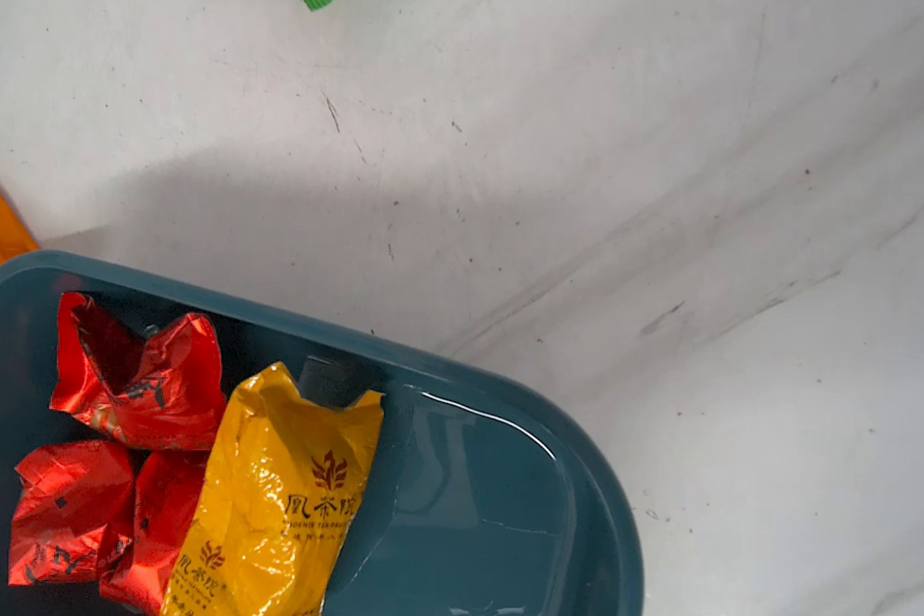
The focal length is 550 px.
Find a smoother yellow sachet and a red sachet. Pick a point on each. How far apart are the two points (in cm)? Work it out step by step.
Smoother yellow sachet: at (292, 454), depth ≈ 17.0 cm
Red sachet: at (70, 538), depth ≈ 19.8 cm
Difference across the image ≈ 9.3 cm
Depth difference = 19.8 - 17.0 = 2.8 cm
Total distance = √(difference across the image² + depth difference²) = √(9.3² + 2.8²) = 9.7 cm
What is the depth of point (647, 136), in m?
0.18
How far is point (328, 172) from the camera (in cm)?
21.8
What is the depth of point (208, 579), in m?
0.18
